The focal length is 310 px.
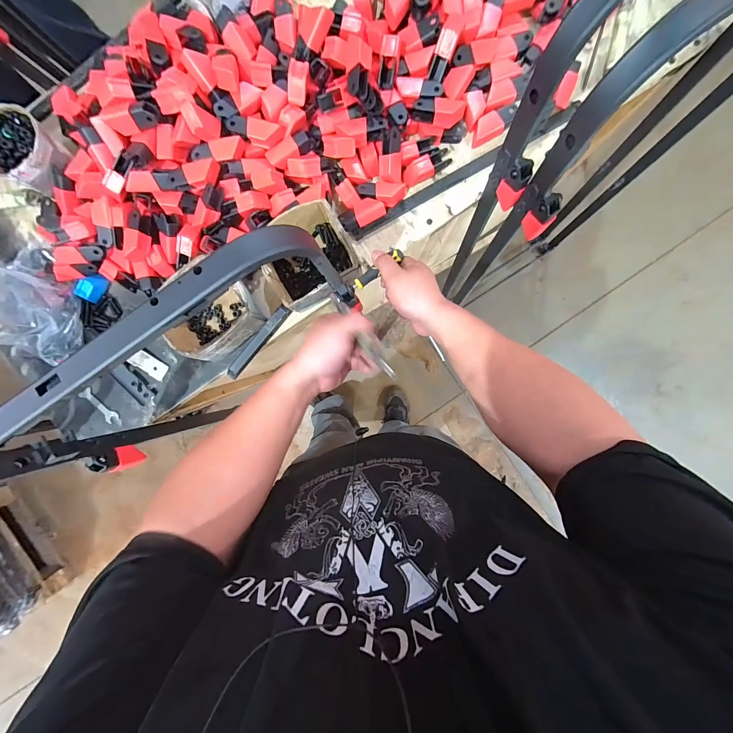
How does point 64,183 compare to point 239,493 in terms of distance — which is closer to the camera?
point 239,493

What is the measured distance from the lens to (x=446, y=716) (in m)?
0.158

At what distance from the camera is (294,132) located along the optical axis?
53.6 cm

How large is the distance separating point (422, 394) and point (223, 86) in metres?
1.160

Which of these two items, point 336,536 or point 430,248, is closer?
point 336,536

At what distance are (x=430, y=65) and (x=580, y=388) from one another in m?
0.586

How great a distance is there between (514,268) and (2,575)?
2555mm

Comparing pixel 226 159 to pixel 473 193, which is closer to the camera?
pixel 226 159

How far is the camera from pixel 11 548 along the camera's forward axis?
1.392m

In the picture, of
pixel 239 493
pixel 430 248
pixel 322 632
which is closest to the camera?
pixel 322 632

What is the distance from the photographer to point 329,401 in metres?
1.228

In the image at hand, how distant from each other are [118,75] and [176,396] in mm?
544

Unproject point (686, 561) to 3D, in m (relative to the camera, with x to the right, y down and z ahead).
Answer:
(0.186, 0.113, 0.182)

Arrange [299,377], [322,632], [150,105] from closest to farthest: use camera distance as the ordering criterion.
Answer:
1. [322,632]
2. [299,377]
3. [150,105]

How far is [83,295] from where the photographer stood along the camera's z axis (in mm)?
584

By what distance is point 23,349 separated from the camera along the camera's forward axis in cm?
62.3

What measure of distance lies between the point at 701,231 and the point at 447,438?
68.38 inches

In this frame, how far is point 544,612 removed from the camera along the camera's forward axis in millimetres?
178

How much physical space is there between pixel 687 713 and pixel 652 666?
1.6 cm

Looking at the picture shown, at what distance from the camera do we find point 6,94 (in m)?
0.811

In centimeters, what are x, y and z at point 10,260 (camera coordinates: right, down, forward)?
(-68.9, -20.6, 60.7)

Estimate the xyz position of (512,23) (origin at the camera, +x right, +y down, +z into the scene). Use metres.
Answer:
(0.260, -0.611, 0.560)

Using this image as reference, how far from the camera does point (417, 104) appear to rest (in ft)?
1.765
